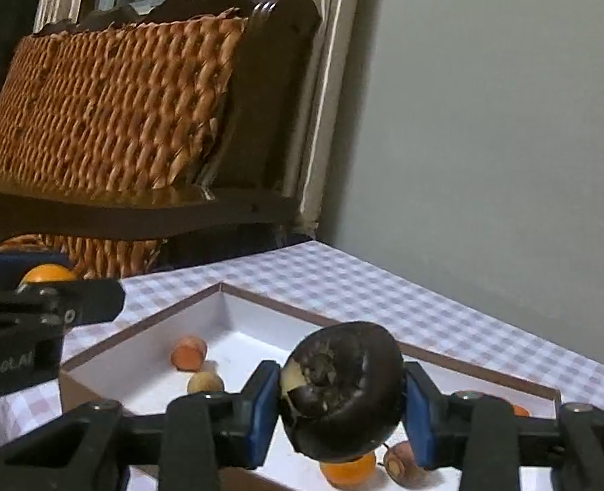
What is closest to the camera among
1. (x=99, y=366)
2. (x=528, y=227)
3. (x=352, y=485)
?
(x=352, y=485)

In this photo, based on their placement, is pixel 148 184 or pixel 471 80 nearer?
pixel 471 80

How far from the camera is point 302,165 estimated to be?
2.749ft

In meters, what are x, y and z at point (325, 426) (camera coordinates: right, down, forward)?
(0.006, 0.045, 0.122)

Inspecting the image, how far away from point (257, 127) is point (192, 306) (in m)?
0.413

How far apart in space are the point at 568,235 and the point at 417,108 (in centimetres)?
30.0

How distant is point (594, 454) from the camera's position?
0.219ft

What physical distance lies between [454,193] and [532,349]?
0.855ft

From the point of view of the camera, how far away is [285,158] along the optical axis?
838 mm

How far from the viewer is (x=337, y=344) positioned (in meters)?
0.135

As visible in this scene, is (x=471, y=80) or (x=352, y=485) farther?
(x=471, y=80)

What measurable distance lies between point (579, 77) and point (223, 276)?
524 millimetres

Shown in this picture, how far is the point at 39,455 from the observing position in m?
0.073

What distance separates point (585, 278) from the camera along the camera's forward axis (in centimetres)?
57.9

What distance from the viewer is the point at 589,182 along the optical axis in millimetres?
565

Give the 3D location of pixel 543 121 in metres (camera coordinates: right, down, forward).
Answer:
(0.315, -0.165, 0.602)

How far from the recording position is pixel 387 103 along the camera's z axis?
778 millimetres
